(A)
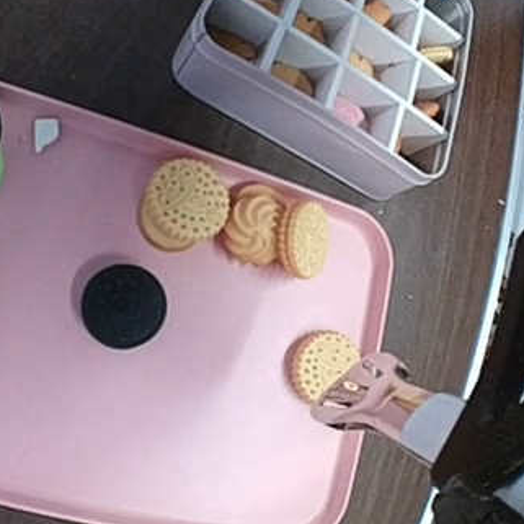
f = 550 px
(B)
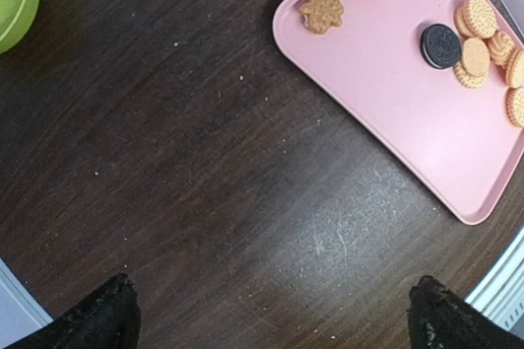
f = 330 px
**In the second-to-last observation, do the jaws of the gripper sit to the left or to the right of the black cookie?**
right

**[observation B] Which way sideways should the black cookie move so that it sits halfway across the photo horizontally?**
left

